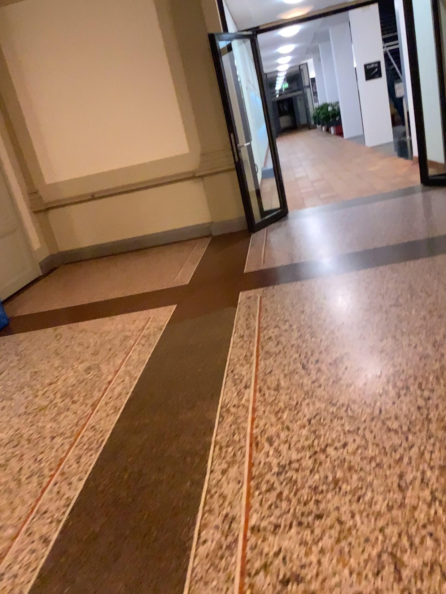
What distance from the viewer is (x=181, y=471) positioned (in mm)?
2115

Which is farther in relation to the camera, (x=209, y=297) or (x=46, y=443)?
(x=209, y=297)

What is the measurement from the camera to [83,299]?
496cm

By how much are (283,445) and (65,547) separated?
0.94m

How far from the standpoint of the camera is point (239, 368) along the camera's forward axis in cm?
287

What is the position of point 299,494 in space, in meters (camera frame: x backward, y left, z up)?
(-1.84, -0.29, -0.76)

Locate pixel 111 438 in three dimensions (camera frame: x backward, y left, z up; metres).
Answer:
(-2.47, 0.55, -0.74)

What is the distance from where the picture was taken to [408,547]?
1523 mm

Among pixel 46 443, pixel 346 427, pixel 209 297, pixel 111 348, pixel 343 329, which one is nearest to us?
pixel 346 427

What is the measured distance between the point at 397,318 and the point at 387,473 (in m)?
1.39

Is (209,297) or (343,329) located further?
(209,297)

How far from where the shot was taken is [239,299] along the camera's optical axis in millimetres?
4004

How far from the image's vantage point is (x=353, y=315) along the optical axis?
3252 millimetres

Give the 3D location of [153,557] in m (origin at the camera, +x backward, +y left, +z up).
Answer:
(-1.70, 0.24, -0.92)

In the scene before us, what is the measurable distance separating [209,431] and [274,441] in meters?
0.34

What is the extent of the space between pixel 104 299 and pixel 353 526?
3642 mm

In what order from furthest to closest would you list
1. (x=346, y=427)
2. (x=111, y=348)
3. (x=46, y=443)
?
1. (x=111, y=348)
2. (x=46, y=443)
3. (x=346, y=427)

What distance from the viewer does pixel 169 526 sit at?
1.82 meters

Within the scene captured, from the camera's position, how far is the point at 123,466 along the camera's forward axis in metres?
2.23

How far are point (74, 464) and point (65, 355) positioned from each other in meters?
1.51

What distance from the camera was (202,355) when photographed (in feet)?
10.4

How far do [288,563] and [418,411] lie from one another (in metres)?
0.93

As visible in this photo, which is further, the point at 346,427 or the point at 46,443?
the point at 46,443
